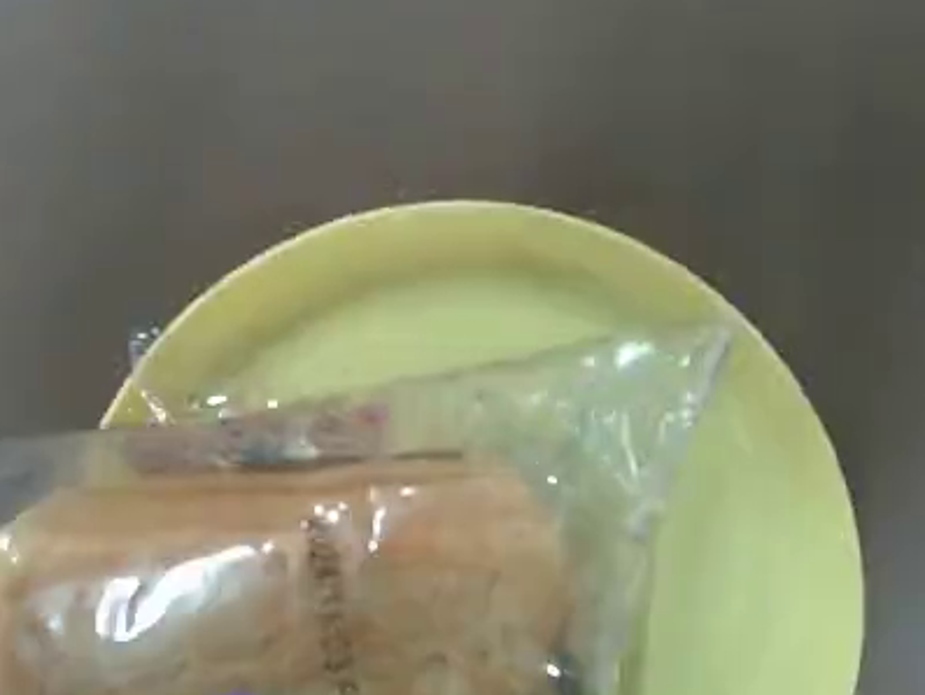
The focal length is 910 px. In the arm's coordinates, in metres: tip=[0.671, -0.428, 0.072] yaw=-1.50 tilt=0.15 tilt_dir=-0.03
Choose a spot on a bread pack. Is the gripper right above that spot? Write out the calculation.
Bread pack: at (280, 647)
Spot straight below the gripper: (308, 658)
Error right in the picture ≈ -0.001 m
Error up in the picture ≈ 0.014 m
Picture right, in the arm's axes = (cos(yaw), sin(yaw)) = (cos(-1.50), sin(-1.50)) = (0.071, -0.997)
Picture up, in the arm's axes = (-sin(yaw), cos(yaw)) = (0.997, 0.071)
Move = error right × picture right + error up × picture up = -0.001 × (0.071, -0.997) + 0.014 × (0.997, 0.071) = (0.014, 0.002) m
New position = tip + move = (0.671, -0.428) + (0.014, 0.002) = (0.685, -0.426) m
Distance to move = √(0.014² + 0.002²) = 0.014 m
Lined up (within 0.02 m)? 0.014 < 0.02, so yes
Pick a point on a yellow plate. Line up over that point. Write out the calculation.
Yellow plate: at (723, 560)
Spot straight below the gripper: (308, 658)
Error right in the picture ≈ 0.098 m
Error up in the picture ≈ 0.003 m
Picture right, in the arm's axes = (cos(yaw), sin(yaw)) = (cos(-1.50), sin(-1.50)) = (0.071, -0.997)
Picture up, in the arm's axes = (-sin(yaw), cos(yaw)) = (0.997, 0.071)
Move = error right × picture right + error up × picture up = 0.098 × (0.071, -0.997) + 0.003 × (0.997, 0.071) = (0.010, -0.097) m
New position = tip + move = (0.671, -0.428) + (0.010, -0.097) = (0.681, -0.525) m
Distance to move = √(0.010² + (-0.097)²) = 0.098 m
Lined up to begin with (within 0.02 m)? 0.098 ≥ 0.02, so no
